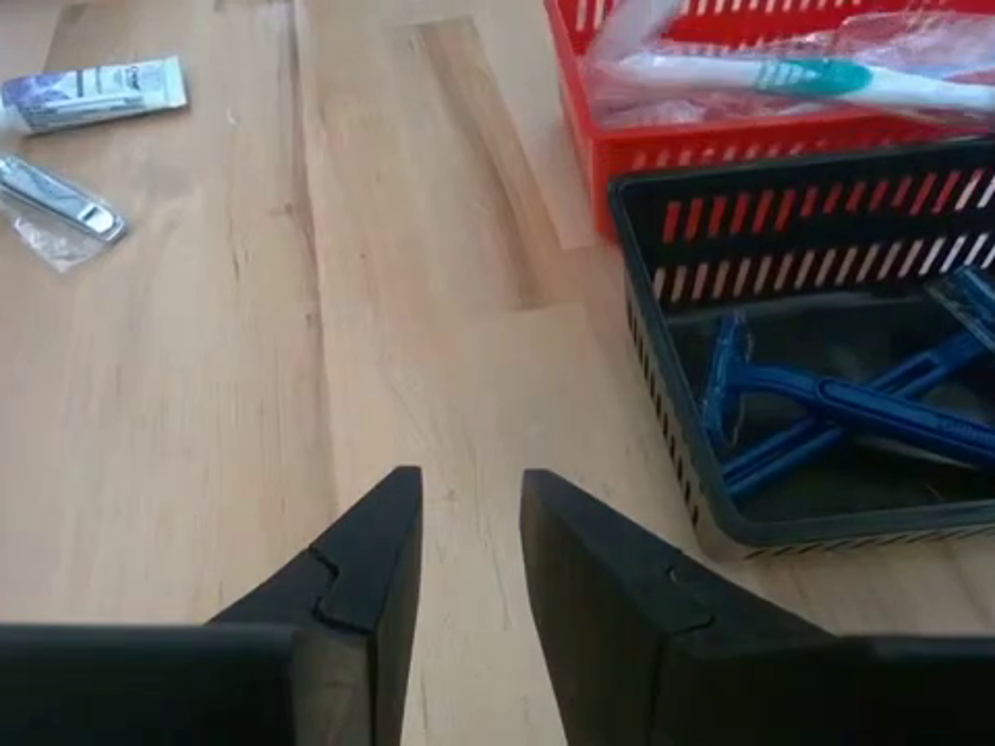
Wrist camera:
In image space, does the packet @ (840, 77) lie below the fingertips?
no
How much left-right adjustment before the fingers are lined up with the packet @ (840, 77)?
11.5 cm right
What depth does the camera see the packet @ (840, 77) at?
20.0 cm
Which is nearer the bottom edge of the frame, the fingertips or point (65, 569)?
point (65, 569)
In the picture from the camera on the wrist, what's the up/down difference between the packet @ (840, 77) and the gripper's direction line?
7.0 cm up
